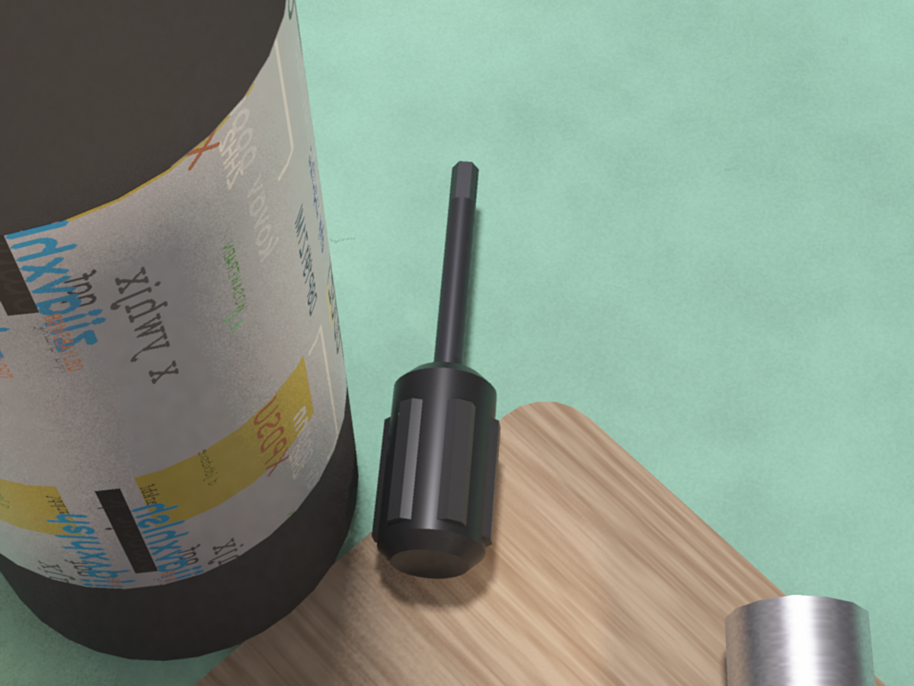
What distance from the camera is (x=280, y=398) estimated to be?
0.813 ft

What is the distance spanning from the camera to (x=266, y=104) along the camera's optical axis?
196 mm

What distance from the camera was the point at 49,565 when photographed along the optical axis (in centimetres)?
27.0

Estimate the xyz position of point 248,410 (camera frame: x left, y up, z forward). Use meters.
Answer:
(0.031, -0.010, 0.241)

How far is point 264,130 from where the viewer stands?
0.199 m

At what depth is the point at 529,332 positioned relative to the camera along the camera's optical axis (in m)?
0.347

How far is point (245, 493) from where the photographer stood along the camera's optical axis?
0.261 meters

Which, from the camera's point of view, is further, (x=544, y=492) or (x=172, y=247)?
(x=544, y=492)

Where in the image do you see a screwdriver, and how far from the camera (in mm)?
[442, 431], 309 mm

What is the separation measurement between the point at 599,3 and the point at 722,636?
16.3cm

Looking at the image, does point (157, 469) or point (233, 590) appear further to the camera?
point (233, 590)

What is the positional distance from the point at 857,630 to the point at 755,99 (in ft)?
0.463

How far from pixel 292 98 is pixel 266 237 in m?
0.019

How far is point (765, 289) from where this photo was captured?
0.352 m

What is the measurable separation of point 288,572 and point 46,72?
0.156 metres

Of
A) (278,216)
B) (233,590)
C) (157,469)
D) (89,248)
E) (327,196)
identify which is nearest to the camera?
(89,248)

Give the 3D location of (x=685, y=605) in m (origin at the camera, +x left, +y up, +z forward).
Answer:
(-0.045, -0.052, 0.315)

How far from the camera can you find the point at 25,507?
0.809 ft
